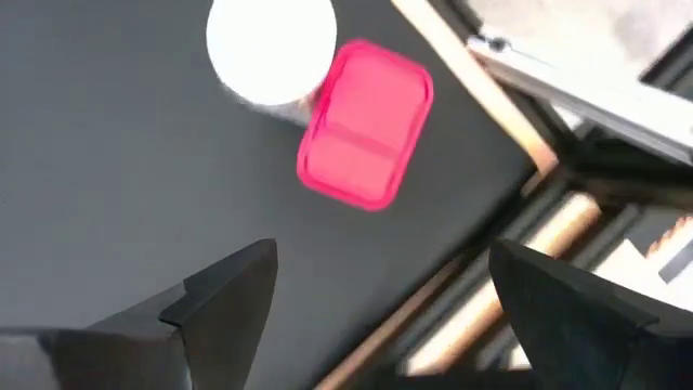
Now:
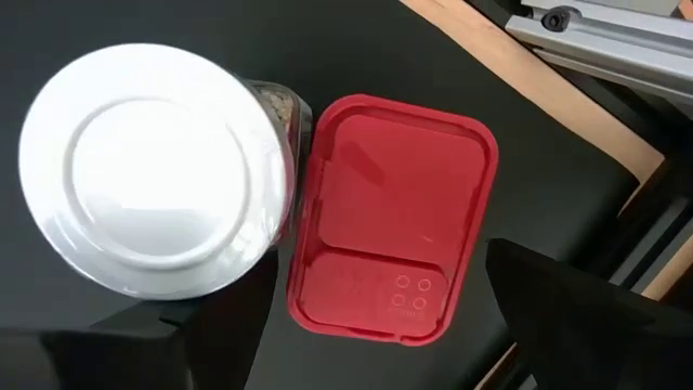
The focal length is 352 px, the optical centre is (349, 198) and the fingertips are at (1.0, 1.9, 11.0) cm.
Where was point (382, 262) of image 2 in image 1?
[357, 147]
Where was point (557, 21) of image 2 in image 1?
[497, 45]
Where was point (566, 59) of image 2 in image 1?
[502, 74]
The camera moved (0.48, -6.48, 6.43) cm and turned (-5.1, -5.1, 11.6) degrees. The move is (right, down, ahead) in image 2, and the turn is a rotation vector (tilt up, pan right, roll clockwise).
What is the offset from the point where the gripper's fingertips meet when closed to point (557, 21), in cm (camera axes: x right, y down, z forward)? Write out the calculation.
Same point in image 1: (497, 45)
Lens distortion: small
With the camera's turn undone = (497, 45) rotated by (5.1, 5.1, -11.6) degrees = (503, -34)
Shift in y = -34 − 21 = -55 px
Pixels from centre = -34 − 198 = -232 px
Depth = (focal length × move down − pixels from centre × move ahead) / shift = (352 × (-6.48) − (-232) × 6.43) / (-55) = (-2280.96 − (-1491.76)) / (-55) = -789.2 / (-55) = 14.3 cm
Right of the camera ≈ 8.5 cm
Down from the camera ≈ -7.3 cm
From the fingertips = (right, down, depth) − fingertips = (8.5, -7.3, 14.3) − (1.0, 1.9, 11.0) = (7.5, -9.2, 3.3) cm
Between the fingers? no
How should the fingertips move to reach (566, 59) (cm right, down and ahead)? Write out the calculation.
Same point in image 1: (502, 74)
Lens distortion: small
With the camera's turn undone = (502, 74) rotated by (5.1, 5.1, -11.6) degrees = (514, -3)
Shift in y = -3 − 59 = -62 px
Pixels from centre = -3 − 198 = -201 px
Depth = (focal length × move down − pixels from centre × move ahead) / shift = (352 × (-6.48) − (-201) × 6.43) / (-62) = (-2280.96 − (-1292.43)) / (-62) = -988.53 / (-62) = 15.9 cm
Right of the camera ≈ 9.9 cm
Down from the camera ≈ -6.4 cm
From the fingertips = (right, down, depth) − fingertips = (9.9, -6.4, 15.9) − (1.0, 1.9, 11.0) = (8.9, -8.3, 4.9) cm
Between the fingers? no
